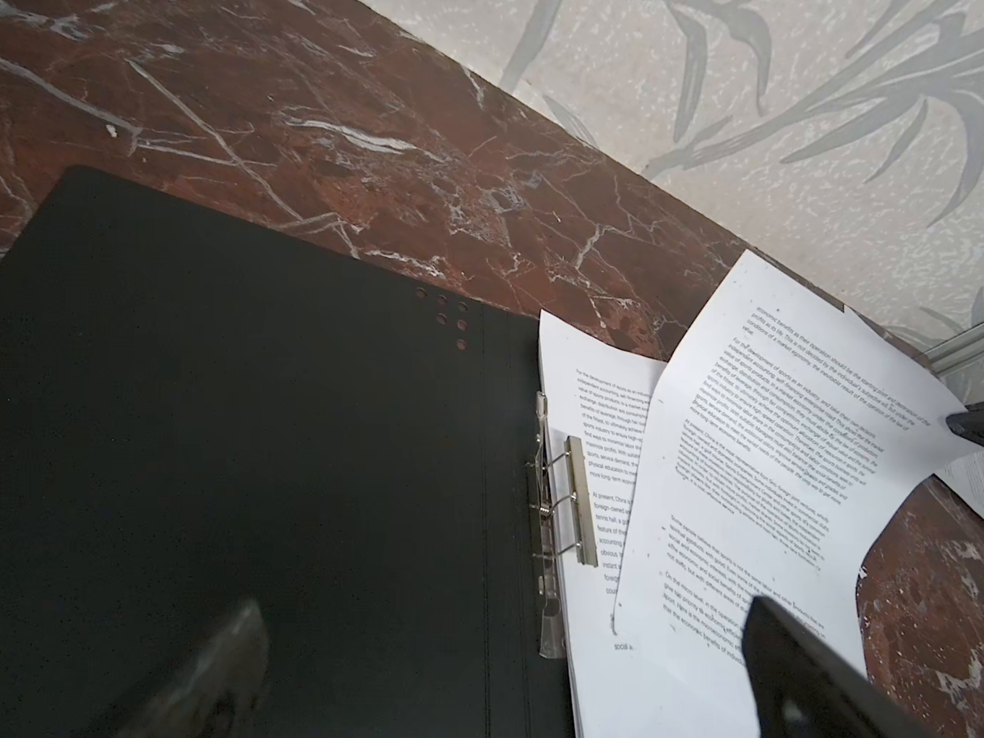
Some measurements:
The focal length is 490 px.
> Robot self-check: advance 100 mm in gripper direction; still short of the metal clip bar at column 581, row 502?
Yes.
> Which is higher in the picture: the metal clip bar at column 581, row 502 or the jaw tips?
The metal clip bar at column 581, row 502.
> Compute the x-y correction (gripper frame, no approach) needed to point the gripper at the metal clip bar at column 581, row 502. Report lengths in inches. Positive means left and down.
-1.8, 4.0
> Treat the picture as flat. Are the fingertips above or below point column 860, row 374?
Below.
